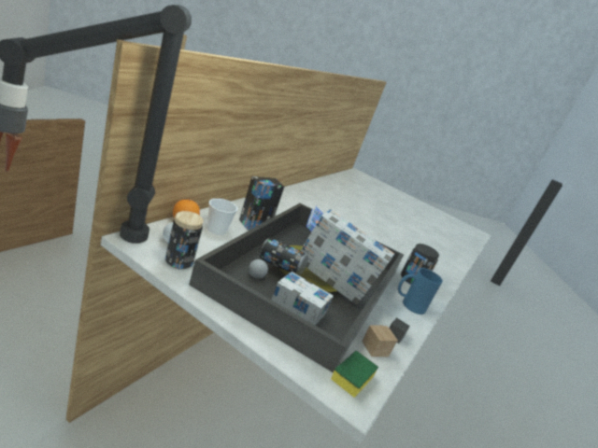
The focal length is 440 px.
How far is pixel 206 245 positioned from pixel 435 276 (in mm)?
675

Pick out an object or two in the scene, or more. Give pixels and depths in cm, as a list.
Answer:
- cup (219,217): 129.0 cm
- sponge (354,373): 93.0 cm
- can (283,257): 117.7 cm
- box (261,201): 138.1 cm

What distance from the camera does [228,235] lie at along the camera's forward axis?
4.405ft

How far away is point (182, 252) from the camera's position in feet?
3.555

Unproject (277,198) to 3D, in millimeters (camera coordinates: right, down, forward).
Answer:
(-68, -82, 1411)

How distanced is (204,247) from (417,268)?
670mm

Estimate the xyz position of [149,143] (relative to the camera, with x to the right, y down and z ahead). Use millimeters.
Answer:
(-353, -191, 1041)

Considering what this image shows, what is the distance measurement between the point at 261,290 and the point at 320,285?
0.191 m

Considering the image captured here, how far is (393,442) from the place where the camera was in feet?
5.857

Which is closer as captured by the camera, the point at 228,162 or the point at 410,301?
the point at 410,301

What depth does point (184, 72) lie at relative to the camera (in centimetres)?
111.2

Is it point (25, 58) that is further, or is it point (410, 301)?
point (410, 301)

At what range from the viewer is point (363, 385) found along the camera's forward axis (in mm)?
915

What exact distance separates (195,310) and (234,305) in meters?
0.088

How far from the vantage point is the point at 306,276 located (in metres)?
1.264

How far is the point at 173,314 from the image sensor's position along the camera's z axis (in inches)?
64.38

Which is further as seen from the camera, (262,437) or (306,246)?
(262,437)

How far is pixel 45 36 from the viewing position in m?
0.948
